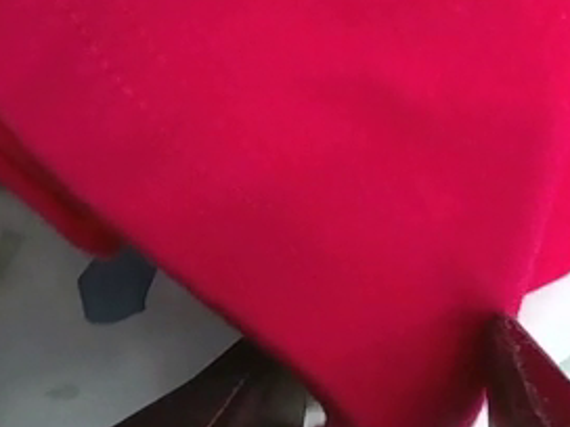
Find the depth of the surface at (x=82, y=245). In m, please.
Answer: 0.127m
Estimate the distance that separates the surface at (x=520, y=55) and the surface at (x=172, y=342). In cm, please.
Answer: 7.9cm
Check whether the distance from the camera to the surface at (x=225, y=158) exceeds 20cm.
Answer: no
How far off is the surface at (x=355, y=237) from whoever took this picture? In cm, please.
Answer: 13.6cm
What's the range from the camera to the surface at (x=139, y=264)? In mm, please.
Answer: 142mm
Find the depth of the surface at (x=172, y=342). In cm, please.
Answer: 15.0cm
